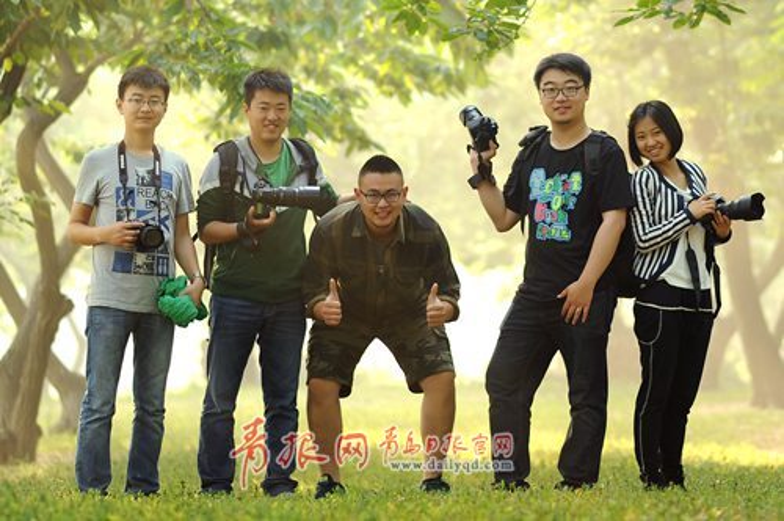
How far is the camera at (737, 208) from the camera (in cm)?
740.0
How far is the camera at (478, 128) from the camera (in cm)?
748.0
